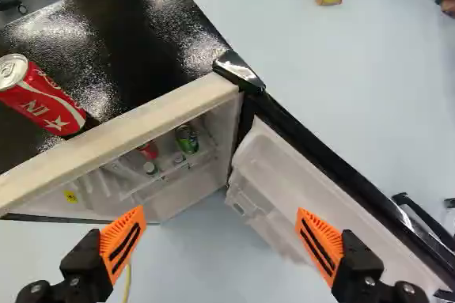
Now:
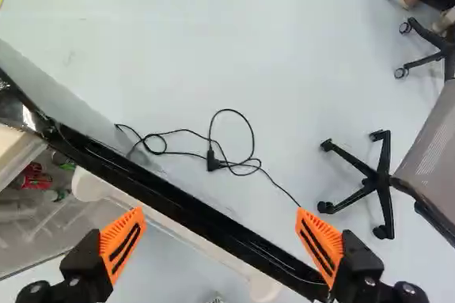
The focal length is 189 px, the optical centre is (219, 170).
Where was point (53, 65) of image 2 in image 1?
hidden
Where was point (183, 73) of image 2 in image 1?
hidden
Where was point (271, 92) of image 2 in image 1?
[345, 134]
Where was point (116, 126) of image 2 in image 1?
hidden
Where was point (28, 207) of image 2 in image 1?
[135, 170]
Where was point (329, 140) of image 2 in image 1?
[404, 194]
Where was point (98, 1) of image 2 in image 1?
hidden
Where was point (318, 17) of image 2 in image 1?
[400, 79]
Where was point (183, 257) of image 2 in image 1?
[227, 271]
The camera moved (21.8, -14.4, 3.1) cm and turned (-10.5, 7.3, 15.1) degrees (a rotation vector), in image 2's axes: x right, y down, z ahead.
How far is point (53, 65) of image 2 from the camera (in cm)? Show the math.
In image 1: hidden, so can't triangulate
Depth by eye ≈ 107.5 cm
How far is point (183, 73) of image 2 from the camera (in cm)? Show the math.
In image 1: hidden, so can't triangulate
Depth by eye ≈ 114.8 cm
